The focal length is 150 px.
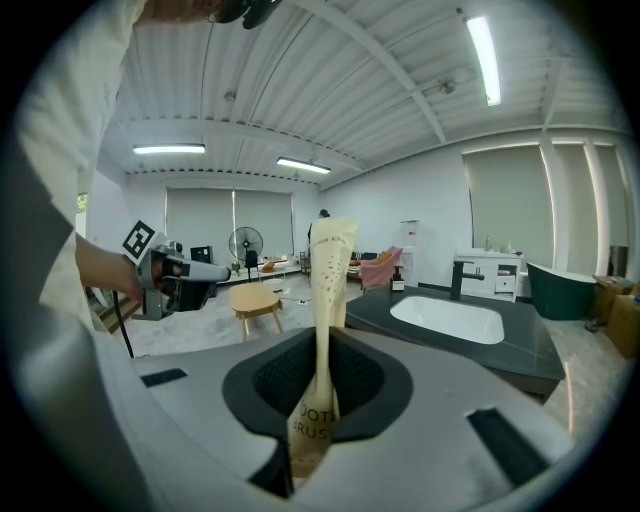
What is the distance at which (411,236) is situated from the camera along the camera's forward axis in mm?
2574

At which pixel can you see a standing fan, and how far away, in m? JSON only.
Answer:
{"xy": [245, 242], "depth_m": 3.273}

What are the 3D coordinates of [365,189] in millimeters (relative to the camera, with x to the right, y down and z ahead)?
(1145, -1604, 3609)

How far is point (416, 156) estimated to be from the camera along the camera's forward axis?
246.5 centimetres

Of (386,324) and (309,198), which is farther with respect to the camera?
(309,198)

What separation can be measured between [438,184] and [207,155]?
4.542 m

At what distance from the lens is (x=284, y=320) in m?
1.913

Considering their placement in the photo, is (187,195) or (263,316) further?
(187,195)

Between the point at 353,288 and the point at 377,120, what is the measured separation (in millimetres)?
3081

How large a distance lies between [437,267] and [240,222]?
4.795m

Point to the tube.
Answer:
[325,289]

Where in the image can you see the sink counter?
(531, 356)

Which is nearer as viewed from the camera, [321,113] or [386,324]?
[386,324]

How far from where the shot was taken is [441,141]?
1814mm

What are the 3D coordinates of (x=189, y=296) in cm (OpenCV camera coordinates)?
(-23.0, 7.8, 20.9)

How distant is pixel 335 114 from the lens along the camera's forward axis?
1750mm

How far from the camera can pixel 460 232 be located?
6.734ft

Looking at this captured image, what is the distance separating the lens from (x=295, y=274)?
14.946 ft

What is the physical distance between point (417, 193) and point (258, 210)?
4.029m

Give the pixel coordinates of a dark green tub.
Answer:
(565, 289)

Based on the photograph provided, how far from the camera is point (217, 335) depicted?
1480 millimetres
